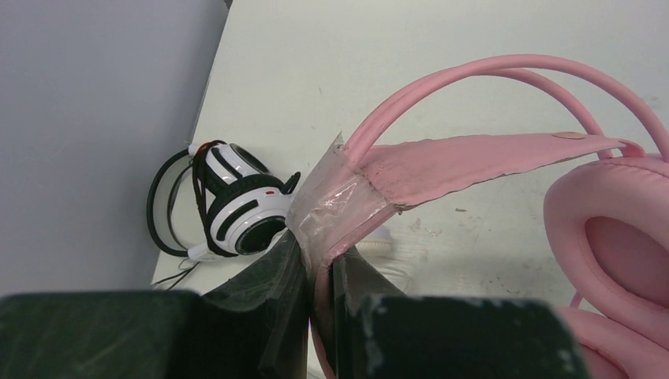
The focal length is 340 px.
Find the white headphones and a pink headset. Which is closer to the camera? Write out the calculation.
White headphones: at (242, 219), depth ≈ 36.1 cm
Pink headset: at (607, 200), depth ≈ 15.5 cm
Depths: 15.5 < 36.1
Closer to the camera: pink headset
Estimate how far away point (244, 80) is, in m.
0.540
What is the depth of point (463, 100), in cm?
44.2
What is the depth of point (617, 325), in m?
0.185
